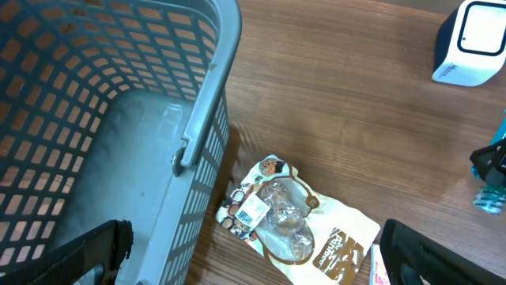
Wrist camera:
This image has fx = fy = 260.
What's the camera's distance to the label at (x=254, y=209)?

About 16.5 in.

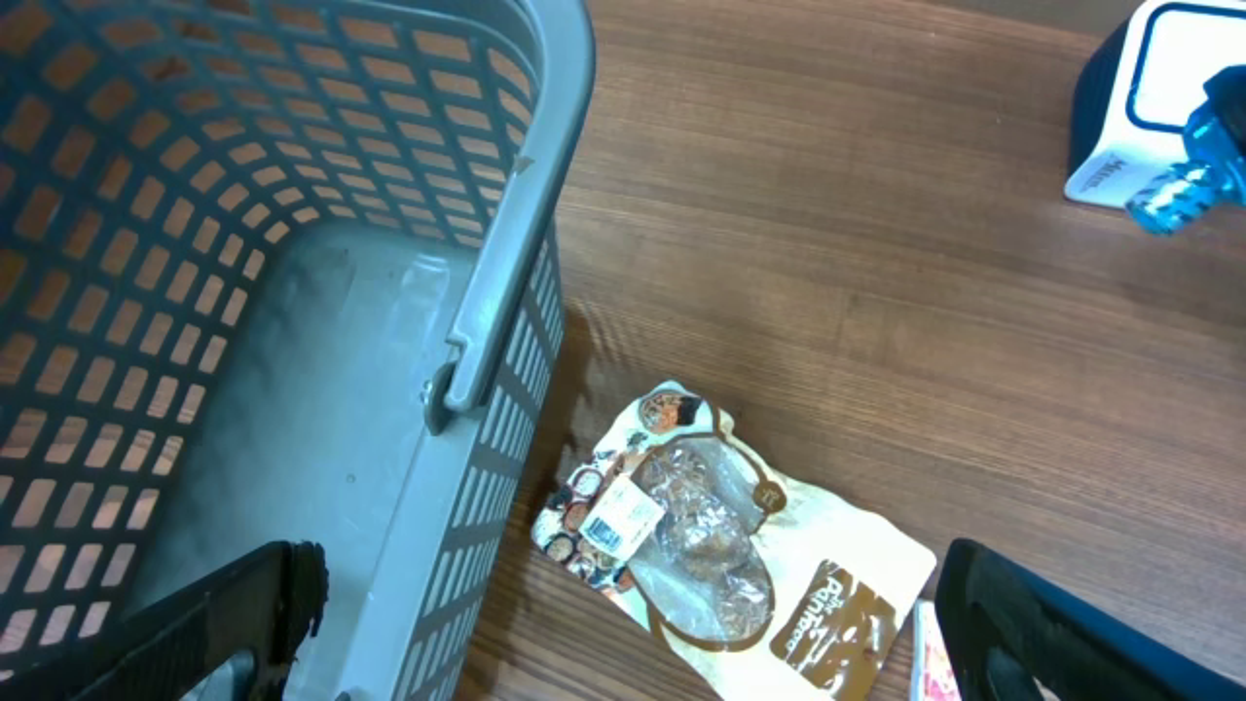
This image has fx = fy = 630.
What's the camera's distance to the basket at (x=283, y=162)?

About 16.3 in.

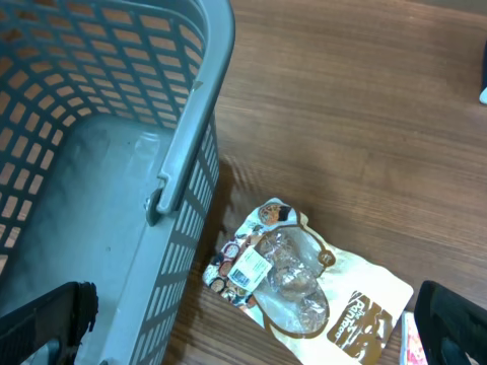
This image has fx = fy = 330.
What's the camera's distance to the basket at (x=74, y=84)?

About 16.3 in.

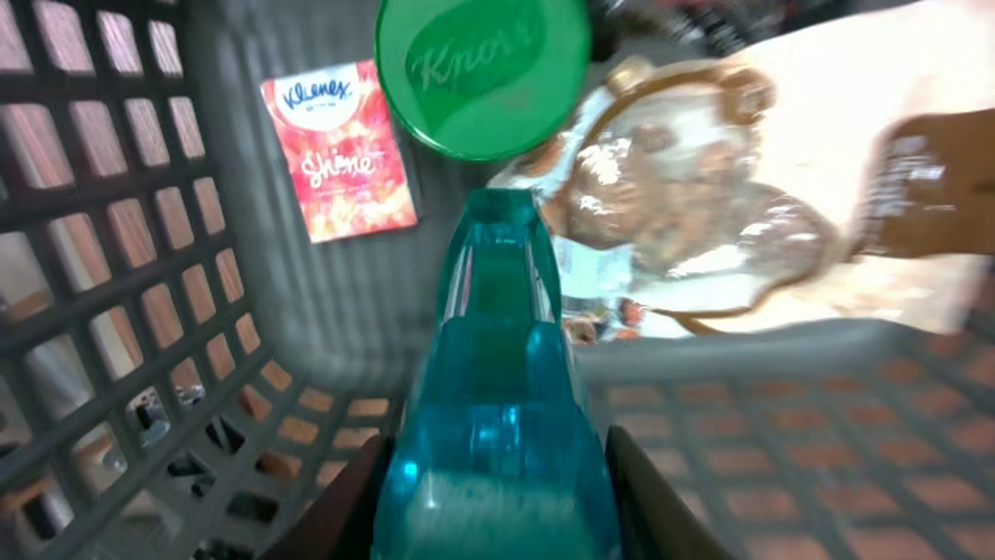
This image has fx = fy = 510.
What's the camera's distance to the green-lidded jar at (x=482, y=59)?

About 5.9 in.

